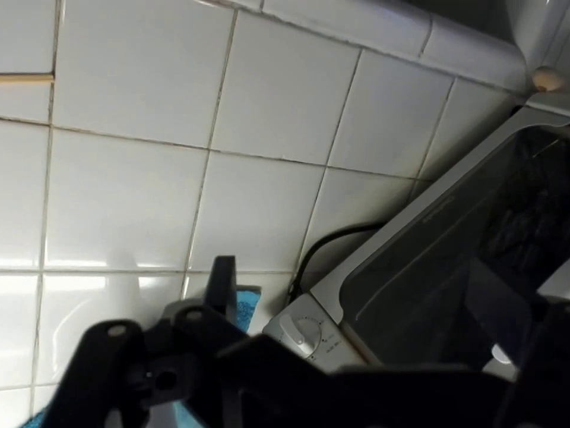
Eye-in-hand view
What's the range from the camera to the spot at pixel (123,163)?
roughly 0.321m
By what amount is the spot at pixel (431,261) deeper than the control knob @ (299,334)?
roughly 0.096m
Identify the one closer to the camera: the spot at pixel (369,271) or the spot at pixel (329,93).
the spot at pixel (329,93)
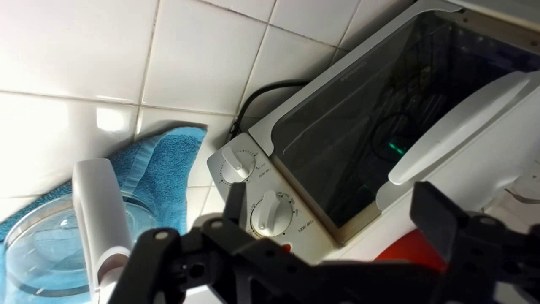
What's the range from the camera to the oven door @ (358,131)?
roughly 0.462m
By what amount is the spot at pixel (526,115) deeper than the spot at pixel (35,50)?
roughly 0.046m
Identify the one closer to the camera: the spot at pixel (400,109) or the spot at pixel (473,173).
the spot at pixel (473,173)
